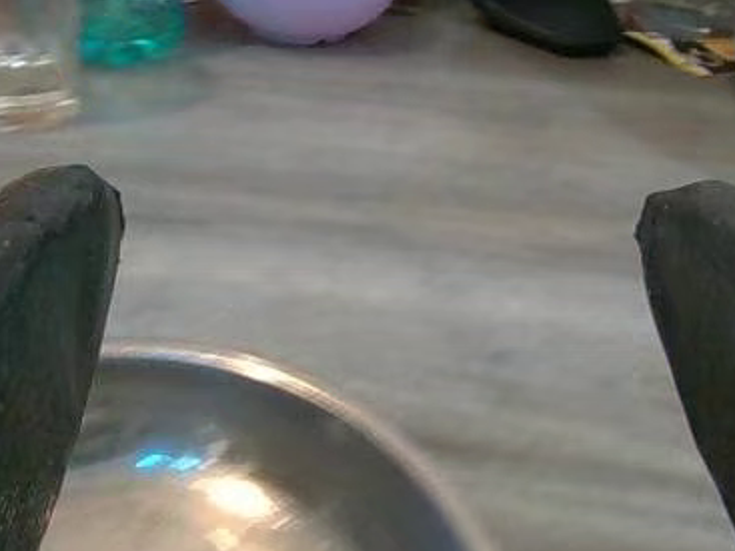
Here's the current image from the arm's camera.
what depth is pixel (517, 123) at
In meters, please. about 0.421 m
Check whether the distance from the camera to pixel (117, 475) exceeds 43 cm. no
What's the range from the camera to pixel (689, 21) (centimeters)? about 56.6 cm
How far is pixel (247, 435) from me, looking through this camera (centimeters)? about 18.4 cm
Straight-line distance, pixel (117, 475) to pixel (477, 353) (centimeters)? about 12.0 cm
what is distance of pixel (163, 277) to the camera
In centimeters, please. about 27.4 cm
